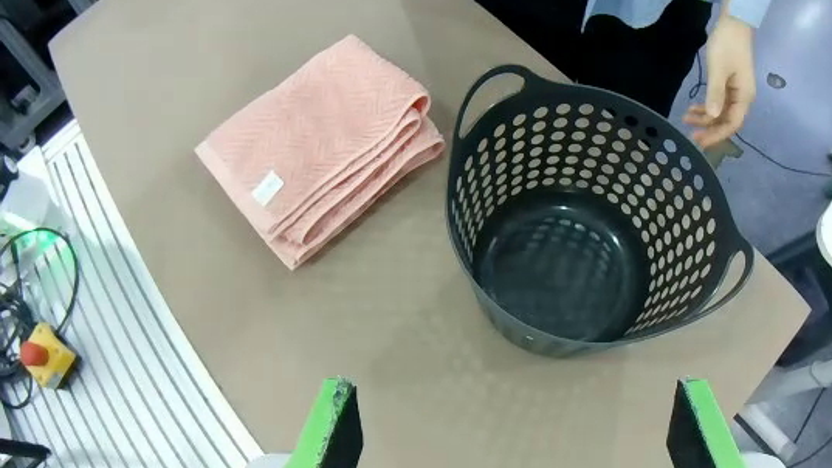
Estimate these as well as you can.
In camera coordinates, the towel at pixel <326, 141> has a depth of 63.5 cm.
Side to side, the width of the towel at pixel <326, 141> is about 25.6 cm.
